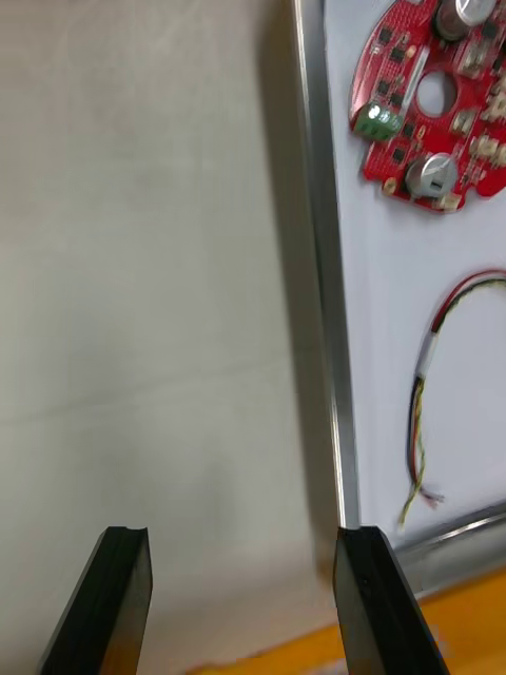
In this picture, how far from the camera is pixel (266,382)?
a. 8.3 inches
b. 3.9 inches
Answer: a.
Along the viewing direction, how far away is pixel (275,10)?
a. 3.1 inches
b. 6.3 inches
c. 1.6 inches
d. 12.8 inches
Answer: b.
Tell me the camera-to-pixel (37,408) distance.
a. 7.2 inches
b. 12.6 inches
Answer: a.
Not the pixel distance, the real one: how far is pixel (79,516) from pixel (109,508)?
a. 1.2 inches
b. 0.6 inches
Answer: b.
